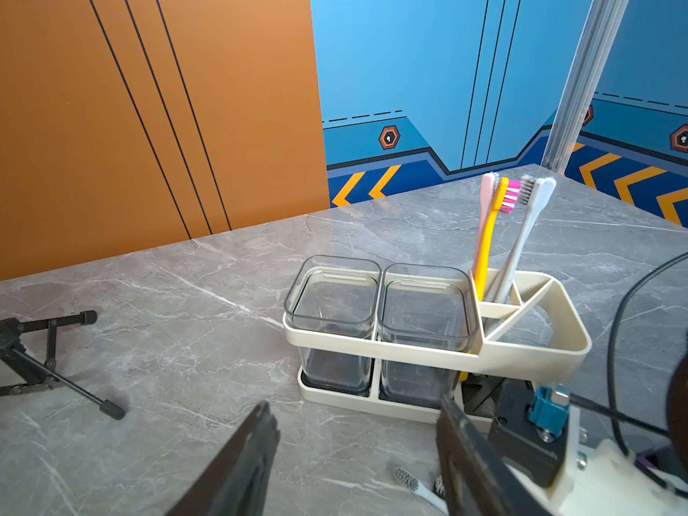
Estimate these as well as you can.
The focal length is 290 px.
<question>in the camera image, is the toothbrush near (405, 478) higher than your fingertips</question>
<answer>No.</answer>
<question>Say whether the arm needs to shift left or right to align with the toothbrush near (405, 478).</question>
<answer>Right.</answer>
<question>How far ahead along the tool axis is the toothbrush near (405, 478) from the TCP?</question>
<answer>71 millimetres.</answer>
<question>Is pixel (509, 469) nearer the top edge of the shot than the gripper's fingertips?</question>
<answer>No.</answer>
